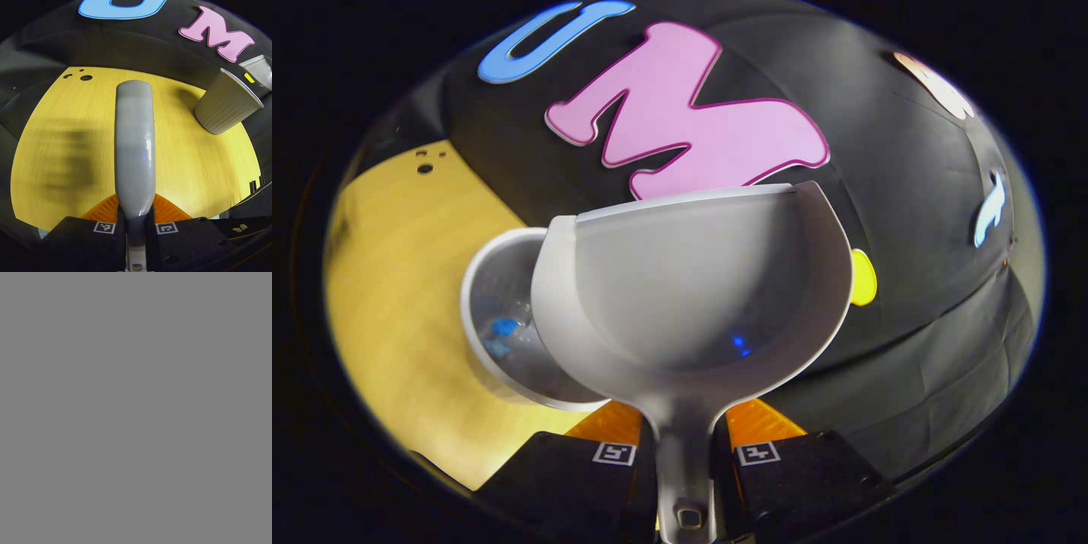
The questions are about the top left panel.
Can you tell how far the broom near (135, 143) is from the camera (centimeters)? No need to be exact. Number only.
11
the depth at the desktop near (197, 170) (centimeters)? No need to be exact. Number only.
32
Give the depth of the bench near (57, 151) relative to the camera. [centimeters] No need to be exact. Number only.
26
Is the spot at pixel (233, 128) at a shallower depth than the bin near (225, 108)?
no
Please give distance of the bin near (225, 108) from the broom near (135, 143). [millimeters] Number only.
390
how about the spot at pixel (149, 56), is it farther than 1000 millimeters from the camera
no
